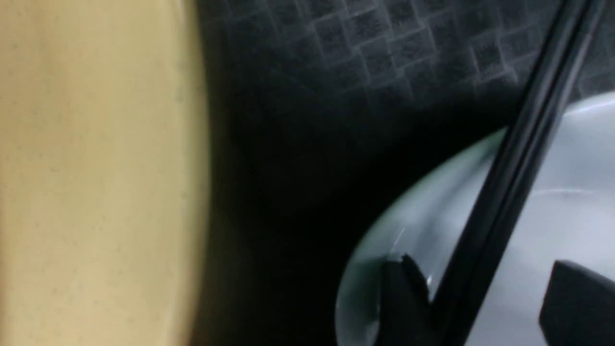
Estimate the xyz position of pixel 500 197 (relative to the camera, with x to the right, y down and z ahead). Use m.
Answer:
(0.043, 0.004, 0.102)

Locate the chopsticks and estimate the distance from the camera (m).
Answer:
(510, 182), 0.102 m

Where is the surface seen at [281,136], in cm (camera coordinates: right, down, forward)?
(-1.1, -1.3, 13.1)

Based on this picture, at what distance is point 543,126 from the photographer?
0.099m

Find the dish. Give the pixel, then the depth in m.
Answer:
(567, 216), 0.137 m

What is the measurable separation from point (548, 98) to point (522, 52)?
0.037 metres

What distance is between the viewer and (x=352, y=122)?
13.1 centimetres

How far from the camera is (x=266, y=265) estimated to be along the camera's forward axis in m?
0.140

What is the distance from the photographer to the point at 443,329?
11.0 cm

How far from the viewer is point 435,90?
0.131 meters

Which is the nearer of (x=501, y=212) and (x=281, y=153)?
(x=501, y=212)

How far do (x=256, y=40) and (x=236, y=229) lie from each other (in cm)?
5.7

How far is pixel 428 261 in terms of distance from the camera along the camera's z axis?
0.416 ft

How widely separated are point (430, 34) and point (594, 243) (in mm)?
84

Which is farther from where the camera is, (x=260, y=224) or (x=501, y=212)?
(x=260, y=224)

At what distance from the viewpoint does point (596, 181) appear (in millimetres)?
131

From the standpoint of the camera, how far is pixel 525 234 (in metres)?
0.138

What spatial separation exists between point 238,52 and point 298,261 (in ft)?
0.218
